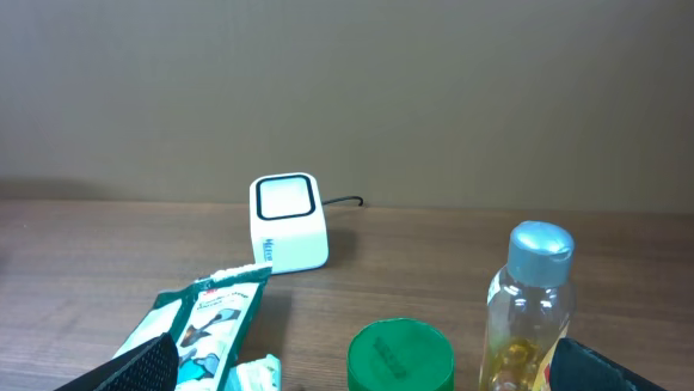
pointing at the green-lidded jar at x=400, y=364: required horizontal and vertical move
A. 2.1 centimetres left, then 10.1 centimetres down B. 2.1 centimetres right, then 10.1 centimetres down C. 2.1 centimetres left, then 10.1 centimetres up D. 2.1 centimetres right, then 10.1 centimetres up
B
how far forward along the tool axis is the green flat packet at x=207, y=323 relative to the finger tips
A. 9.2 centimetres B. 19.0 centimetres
B
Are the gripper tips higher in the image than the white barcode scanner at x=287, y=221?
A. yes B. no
B
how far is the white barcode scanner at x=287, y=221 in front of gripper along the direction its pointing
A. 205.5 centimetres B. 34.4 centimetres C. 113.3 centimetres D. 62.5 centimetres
B
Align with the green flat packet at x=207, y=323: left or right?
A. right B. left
B
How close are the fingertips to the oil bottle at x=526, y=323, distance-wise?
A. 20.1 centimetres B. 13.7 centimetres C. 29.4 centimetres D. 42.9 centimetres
B
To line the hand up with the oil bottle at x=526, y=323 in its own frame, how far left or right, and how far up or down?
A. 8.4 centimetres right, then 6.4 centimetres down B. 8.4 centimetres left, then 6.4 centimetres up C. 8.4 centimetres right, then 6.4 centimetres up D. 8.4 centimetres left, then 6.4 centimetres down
A
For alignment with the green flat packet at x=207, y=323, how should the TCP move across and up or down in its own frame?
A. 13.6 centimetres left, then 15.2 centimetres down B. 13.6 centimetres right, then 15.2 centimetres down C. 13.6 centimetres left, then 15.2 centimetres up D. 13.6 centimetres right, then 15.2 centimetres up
A
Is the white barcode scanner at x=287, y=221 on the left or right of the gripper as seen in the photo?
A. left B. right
A
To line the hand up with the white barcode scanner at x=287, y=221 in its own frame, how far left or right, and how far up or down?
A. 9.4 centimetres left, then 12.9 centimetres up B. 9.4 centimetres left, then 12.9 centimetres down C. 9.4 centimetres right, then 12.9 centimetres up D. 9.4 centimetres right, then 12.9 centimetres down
B
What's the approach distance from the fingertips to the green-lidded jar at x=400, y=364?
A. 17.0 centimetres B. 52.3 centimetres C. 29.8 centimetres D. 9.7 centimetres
D
